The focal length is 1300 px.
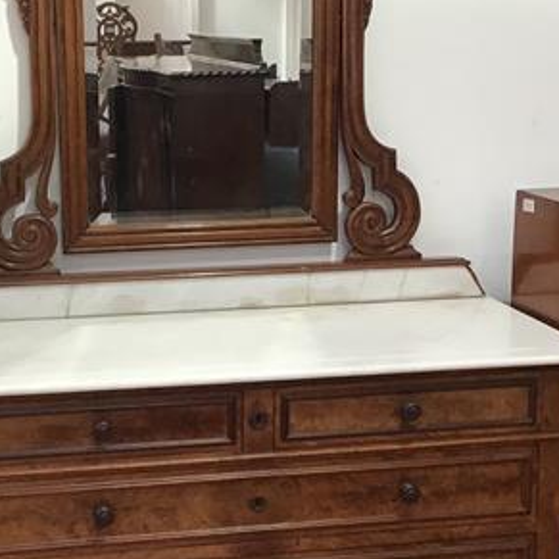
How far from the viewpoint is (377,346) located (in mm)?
2371

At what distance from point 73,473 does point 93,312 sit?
0.52m

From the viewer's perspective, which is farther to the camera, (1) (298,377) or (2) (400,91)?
(2) (400,91)

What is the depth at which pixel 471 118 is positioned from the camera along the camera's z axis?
2.83m

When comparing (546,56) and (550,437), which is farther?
(546,56)

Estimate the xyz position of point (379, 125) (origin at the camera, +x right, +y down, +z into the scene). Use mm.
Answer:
(209, -323, 2772)

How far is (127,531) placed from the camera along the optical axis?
86.6 inches

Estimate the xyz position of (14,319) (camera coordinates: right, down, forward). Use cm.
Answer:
(-53, 8, 257)

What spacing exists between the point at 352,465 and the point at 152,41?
918mm

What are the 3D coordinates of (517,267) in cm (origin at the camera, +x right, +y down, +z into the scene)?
(49, -2, 276)

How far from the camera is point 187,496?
7.30ft

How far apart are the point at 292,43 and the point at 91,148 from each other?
0.46m

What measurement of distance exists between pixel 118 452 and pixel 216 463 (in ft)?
0.56

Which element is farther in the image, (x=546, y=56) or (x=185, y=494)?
(x=546, y=56)

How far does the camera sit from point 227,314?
2.65m

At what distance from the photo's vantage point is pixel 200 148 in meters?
2.64

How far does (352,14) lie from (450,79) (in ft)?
0.92

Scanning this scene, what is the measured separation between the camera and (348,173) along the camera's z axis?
2746 millimetres

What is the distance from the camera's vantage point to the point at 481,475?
2.36 m

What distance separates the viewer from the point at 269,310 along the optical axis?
269 cm

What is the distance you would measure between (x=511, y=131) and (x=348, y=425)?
2.98 ft
